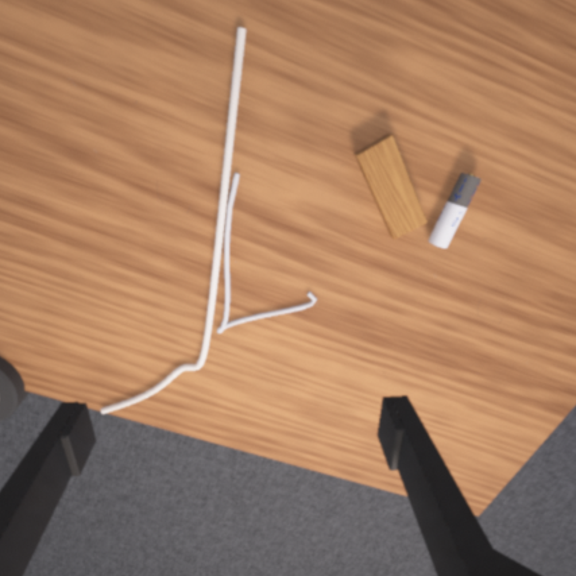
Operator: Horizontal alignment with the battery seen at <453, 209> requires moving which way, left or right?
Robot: Right, as far as I can tell.
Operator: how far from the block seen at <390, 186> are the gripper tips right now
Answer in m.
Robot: It measures 0.307 meters.
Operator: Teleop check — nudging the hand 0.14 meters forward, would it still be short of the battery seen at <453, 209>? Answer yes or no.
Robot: yes
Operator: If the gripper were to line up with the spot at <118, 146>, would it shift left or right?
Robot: Looks like left.
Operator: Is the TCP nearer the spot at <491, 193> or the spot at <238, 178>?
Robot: Looks like the spot at <238, 178>.
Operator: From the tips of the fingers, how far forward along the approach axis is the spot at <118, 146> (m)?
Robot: I'd say 0.300 meters.
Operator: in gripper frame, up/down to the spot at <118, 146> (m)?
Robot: Nudge it 0.048 meters up.
